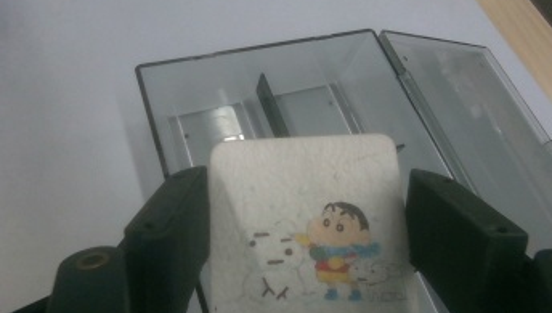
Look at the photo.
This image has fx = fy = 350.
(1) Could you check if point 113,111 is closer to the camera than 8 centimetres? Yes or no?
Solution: no
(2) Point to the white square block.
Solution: 297,209
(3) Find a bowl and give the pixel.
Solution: no bowl visible
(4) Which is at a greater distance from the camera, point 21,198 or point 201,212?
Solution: point 21,198
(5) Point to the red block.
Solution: not in the image
